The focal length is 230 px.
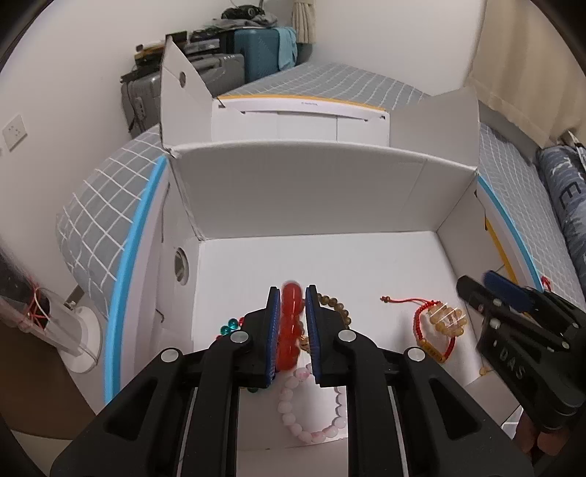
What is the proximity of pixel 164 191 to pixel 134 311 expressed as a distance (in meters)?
0.092

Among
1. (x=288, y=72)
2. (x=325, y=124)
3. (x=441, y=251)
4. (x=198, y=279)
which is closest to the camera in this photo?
(x=198, y=279)

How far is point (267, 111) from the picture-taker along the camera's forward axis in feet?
1.149

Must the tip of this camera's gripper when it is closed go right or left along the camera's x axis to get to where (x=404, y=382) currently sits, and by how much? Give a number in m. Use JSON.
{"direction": "right", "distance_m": 0.038}

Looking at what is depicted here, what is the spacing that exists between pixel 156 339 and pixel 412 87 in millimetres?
1302

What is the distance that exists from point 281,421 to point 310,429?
0.027 m

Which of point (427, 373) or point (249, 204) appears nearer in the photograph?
point (427, 373)

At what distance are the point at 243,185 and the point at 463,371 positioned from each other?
316 millimetres

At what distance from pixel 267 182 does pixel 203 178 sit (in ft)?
0.187

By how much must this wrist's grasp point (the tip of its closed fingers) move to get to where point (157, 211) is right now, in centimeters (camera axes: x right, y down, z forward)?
(-9.2, -5.5, 0.4)

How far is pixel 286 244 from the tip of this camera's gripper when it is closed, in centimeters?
12.6

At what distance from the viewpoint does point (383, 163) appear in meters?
0.188

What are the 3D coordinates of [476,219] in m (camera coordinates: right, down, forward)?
(0.227, -0.026, 0.206)

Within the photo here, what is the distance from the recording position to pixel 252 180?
189 mm

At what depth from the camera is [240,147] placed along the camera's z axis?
0.527 ft

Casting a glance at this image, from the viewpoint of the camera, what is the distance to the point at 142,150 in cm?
34.6

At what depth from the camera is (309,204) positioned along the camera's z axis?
0.222 meters

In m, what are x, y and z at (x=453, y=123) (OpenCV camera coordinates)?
(0.228, -0.166, 0.224)

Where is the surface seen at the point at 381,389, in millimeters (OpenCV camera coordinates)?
(26, 43, 50)

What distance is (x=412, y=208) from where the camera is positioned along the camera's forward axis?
0.242 meters

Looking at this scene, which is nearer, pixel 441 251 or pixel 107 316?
pixel 107 316

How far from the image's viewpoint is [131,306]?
92mm

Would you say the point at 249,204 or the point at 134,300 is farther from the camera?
the point at 249,204

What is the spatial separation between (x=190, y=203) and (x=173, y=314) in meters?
0.103

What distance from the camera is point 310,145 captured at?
16.8cm

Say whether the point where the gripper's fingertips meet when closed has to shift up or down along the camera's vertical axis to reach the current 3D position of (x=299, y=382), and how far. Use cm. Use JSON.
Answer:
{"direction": "down", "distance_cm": 8.8}

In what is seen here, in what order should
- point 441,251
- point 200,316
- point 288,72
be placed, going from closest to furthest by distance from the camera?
point 200,316, point 441,251, point 288,72
